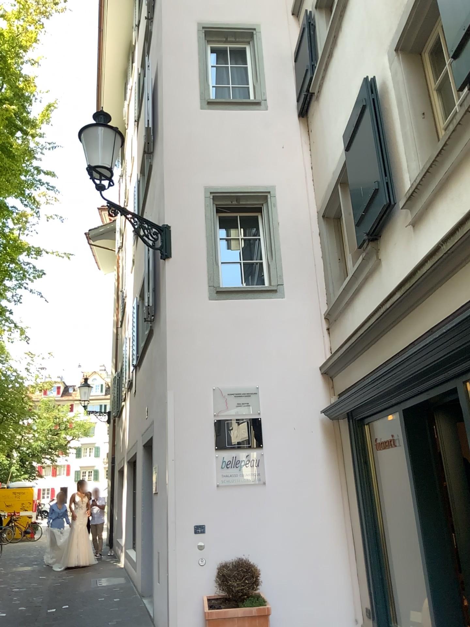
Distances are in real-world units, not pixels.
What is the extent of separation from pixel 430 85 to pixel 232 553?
14.0 ft

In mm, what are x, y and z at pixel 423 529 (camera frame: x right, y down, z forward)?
(1385, 1603, 3857)

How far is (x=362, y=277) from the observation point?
179 inches

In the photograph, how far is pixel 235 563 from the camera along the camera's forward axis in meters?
4.61

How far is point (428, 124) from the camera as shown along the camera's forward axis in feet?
11.5

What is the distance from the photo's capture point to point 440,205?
9.99 ft

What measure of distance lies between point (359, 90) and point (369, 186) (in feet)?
2.55

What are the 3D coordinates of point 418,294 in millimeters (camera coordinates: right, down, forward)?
(1204, -118, 3443)

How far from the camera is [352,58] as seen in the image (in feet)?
15.5

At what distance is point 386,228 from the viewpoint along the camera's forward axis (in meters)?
4.02

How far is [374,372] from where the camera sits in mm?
3805

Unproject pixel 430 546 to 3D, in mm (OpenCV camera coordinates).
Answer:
(1410, 1695, 3779)

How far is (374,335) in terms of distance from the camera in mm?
4184

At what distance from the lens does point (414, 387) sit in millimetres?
3572
